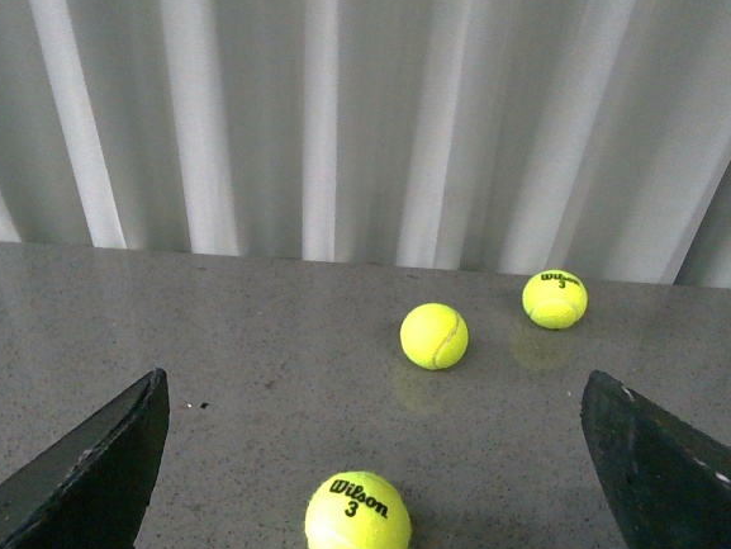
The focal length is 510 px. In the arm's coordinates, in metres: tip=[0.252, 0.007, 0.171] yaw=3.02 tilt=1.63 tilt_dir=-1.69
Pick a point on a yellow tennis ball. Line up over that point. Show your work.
Yellow tennis ball: at (356, 525)
Where the gripper would land: below the image
Error right in the image ~ 0.016 m
Error up in the image ~ 0.127 m
Image right, in the arm's axes = (cos(yaw), sin(yaw)) = (cos(3.02), sin(3.02)) = (-0.993, 0.121)
Image up, in the arm's axes = (-sin(yaw), cos(yaw)) = (-0.121, -0.993)
Move = error right * image right + error up * image up = 0.016 * (-0.993, 0.121) + 0.127 * (-0.121, -0.993) = (-0.031, -0.124) m
Target = tip + move = (0.252, 0.007) + (-0.031, -0.124) = (0.221, -0.117) m
Length of the move = sqrt((-0.031)**2 + (-0.124)**2) = 0.128 m
Lined up to begin with (within 0.02 m)? 0.128 >= 0.02, so no
